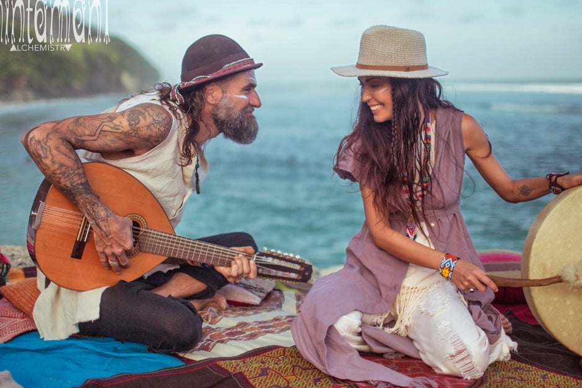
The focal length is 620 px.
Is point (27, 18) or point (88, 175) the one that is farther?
point (27, 18)

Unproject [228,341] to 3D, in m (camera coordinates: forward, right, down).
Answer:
(3.33, -0.33, 0.79)

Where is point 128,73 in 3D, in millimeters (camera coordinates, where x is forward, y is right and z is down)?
(13792, -3595, -2665)

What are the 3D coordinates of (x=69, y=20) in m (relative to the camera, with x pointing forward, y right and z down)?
(9.01, -3.18, -2.51)

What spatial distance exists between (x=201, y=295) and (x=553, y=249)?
2046 mm

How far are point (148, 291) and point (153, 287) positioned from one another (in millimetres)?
218

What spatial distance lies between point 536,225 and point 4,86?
10.2 m

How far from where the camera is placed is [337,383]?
277 centimetres

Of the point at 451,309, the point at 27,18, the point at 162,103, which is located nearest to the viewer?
the point at 451,309

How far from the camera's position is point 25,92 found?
11.1m

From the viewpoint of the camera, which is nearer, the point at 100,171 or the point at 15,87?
the point at 100,171

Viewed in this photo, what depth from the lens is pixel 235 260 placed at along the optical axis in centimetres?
325

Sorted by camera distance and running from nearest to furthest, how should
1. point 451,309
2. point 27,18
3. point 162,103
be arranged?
1. point 451,309
2. point 162,103
3. point 27,18

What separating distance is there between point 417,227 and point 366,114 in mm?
623

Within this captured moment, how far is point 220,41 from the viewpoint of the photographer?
3503 mm

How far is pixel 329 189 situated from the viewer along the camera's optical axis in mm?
14500

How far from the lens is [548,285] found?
275 centimetres

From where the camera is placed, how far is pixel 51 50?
437 inches

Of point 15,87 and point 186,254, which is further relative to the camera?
point 15,87

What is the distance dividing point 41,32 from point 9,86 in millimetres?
2022

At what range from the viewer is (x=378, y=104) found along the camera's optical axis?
3033 millimetres

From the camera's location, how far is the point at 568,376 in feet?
9.32

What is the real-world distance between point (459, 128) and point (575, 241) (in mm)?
756
